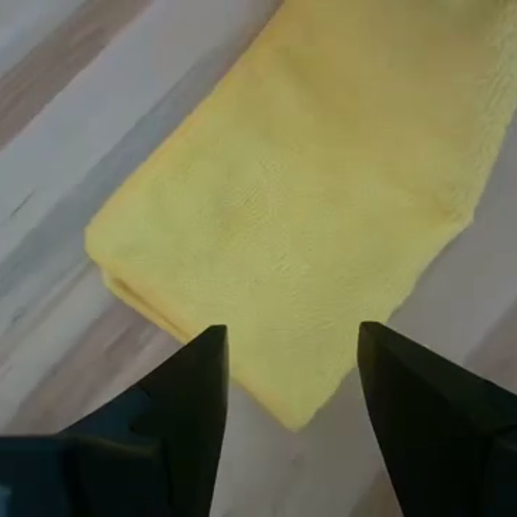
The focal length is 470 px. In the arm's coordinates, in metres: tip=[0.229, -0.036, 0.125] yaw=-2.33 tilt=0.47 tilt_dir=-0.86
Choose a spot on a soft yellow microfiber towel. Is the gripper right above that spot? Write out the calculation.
Soft yellow microfiber towel: at (270, 231)
Where the gripper would land: (256, 331)
Error right in the image ≈ 0.008 m
Error up in the image ≈ 0.053 m
Image right, in the arm's axes = (cos(yaw), sin(yaw)) = (cos(-2.33), sin(-2.33)) = (-0.688, -0.725)
Image up, in the arm's axes = (-sin(yaw), cos(yaw)) = (0.725, -0.688)
Move = error right × image right + error up × image up = 0.008 × (-0.688, -0.725) + 0.053 × (0.725, -0.688) = (0.033, -0.042) m
New position = tip + move = (0.229, -0.036) + (0.033, -0.042) = (0.262, -0.078) m
Distance to move = √(0.033² + (-0.042)²) = 0.053 m
Lined up (within 0.02 m)? 0.053 ≥ 0.02, so no
